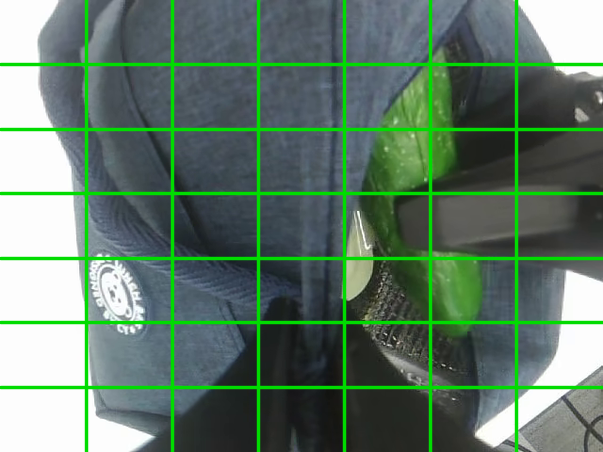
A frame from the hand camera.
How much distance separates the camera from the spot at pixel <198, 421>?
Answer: approximately 6.9 centimetres
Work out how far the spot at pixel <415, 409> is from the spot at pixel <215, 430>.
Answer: approximately 3.0 centimetres
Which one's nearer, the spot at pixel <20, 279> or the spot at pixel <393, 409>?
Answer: the spot at pixel <393, 409>
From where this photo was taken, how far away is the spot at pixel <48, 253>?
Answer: approximately 23.2 centimetres
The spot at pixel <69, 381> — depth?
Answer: approximately 23.7 centimetres
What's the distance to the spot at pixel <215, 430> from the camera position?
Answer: approximately 6.6 centimetres
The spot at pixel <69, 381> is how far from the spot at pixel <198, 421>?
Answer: approximately 20.4 centimetres
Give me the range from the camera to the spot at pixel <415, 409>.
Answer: approximately 7.2 centimetres
